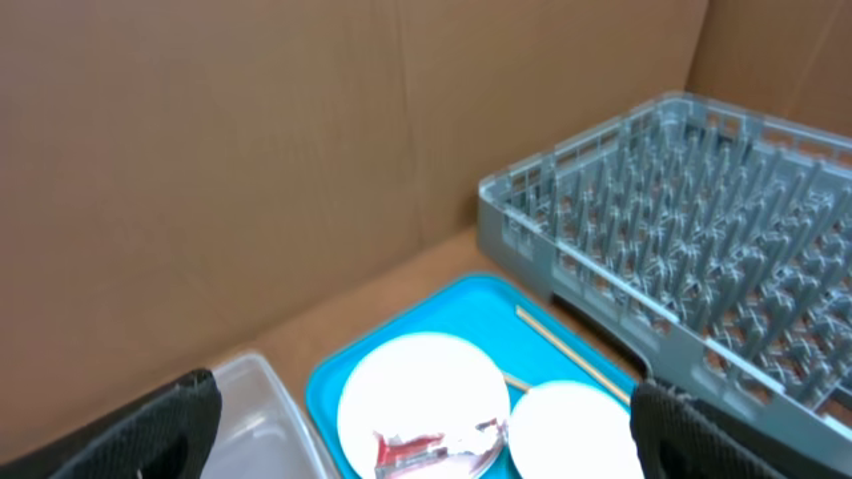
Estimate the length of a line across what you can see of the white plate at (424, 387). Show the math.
Actual span ≈ 18.5 cm
Edge pixels: (338, 426), (493, 363)
Span in pixels = sqrt((493 - 338)^2 + (426 - 363)^2) = 167 px
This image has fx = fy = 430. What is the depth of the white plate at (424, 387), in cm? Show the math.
Distance = focal length * actual span / span in pixels = 430 * 18.5 / 167 = 47.6 cm
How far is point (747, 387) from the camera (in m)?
0.399
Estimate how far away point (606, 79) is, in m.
0.751
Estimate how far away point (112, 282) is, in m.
0.464
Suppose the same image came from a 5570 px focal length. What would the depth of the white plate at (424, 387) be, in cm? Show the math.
Distance = focal length * actual span / span in pixels = 5570 * 18.5 / 167 = 617.0 cm
